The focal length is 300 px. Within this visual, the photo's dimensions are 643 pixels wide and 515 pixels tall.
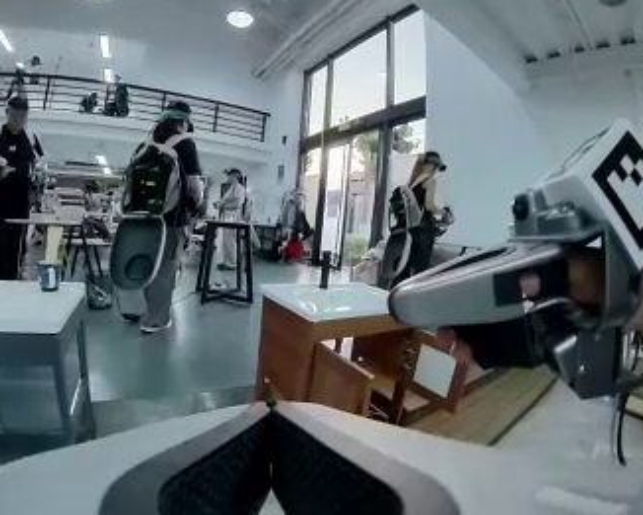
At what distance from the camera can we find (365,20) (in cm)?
442.3

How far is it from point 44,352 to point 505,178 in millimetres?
3560

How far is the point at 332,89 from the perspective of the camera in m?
5.536

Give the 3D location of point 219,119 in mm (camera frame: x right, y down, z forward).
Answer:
(-2284, -3232, 6266)

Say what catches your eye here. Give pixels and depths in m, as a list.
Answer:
- cup (50, 277): 0.678 m

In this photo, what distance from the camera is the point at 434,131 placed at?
343.2cm

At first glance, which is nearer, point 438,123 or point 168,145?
point 168,145

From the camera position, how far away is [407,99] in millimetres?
4127

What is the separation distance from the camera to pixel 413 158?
4112mm

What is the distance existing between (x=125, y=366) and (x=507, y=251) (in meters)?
1.633

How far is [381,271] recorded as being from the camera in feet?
9.952

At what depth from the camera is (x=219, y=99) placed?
6.160 m

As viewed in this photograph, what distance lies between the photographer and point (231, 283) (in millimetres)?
3216

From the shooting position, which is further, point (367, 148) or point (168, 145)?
point (367, 148)

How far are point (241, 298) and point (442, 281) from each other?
262.8cm

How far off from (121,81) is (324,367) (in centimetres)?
725.6

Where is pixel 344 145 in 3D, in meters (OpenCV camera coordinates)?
(0.437, -2.031, 5.234)

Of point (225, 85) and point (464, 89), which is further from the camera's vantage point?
point (225, 85)
